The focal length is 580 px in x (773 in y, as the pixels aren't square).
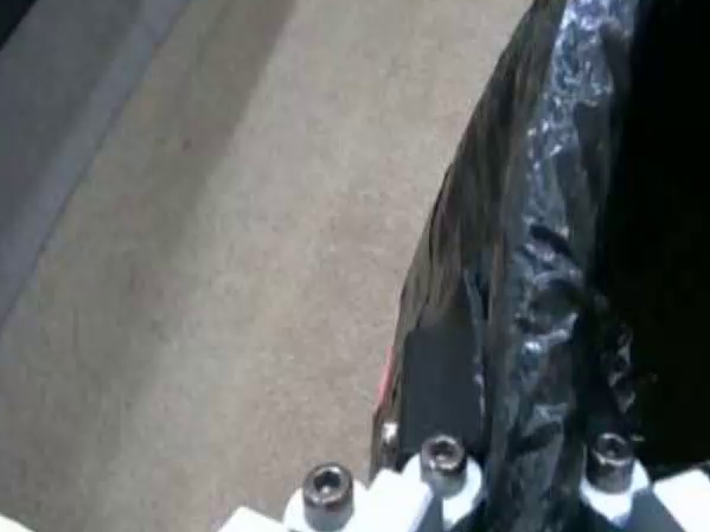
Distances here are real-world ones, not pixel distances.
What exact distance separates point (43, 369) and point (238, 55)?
0.32m

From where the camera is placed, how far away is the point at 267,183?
603 millimetres

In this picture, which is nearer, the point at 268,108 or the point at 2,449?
the point at 2,449

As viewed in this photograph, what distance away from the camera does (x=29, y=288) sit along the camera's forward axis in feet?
1.98

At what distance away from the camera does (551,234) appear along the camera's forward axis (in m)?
0.10

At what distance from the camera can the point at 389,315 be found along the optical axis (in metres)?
0.52

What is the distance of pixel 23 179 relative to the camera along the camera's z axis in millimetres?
581

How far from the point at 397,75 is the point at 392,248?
16.8 centimetres

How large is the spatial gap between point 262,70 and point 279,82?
0.98 inches

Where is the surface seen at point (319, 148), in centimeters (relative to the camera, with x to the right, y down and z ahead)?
(-3.4, -9.0, 61.2)

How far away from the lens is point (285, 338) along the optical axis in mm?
529

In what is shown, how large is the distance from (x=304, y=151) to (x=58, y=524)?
0.33m

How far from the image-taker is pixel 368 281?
1.769 feet

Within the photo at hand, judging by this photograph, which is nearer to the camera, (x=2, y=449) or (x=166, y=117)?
(x=2, y=449)

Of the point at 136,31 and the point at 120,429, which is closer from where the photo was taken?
the point at 120,429

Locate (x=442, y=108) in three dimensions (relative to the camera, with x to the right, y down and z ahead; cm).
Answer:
(9.4, -12.4, 61.1)

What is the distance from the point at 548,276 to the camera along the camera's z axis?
3.70 inches
